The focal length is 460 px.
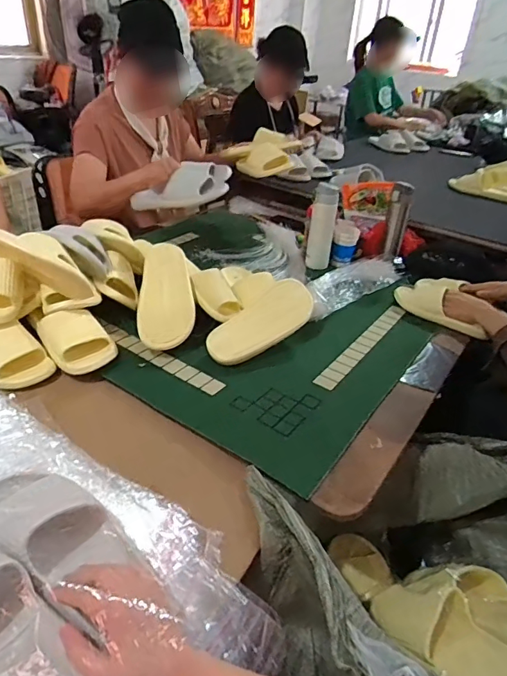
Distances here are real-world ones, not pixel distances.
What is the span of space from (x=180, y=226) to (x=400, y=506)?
42.24 inches

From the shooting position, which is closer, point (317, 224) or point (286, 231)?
point (317, 224)

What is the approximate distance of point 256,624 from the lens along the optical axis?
20.03 inches

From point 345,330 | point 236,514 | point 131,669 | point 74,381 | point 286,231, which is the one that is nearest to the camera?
point 131,669

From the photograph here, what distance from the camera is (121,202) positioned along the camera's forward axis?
1.31 m

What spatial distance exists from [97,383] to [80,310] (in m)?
0.17

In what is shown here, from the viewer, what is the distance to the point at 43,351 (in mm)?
840

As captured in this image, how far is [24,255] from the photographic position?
834 millimetres

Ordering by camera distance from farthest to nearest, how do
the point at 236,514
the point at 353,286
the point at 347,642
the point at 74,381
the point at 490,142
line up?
the point at 490,142, the point at 353,286, the point at 74,381, the point at 236,514, the point at 347,642

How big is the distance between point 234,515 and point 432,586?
0.993 feet

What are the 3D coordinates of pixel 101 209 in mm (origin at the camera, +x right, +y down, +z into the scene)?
(-439, -372, 1330)

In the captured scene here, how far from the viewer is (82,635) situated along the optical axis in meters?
0.45

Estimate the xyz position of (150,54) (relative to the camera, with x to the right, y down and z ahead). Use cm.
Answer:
(-29.4, -80.9, 130.2)

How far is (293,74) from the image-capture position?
1846mm

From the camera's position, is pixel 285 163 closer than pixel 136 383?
No

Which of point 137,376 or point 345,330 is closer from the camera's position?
point 137,376

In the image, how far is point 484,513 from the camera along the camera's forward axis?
2.559ft

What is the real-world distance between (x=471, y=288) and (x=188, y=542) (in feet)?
2.72

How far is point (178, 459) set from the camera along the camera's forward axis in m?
0.69

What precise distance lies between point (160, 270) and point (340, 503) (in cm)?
57.8

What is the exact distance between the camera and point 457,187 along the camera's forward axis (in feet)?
5.63

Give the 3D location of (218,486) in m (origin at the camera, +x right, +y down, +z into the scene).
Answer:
(-0.050, 0.211, 0.669)

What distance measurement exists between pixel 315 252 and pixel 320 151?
0.94 meters
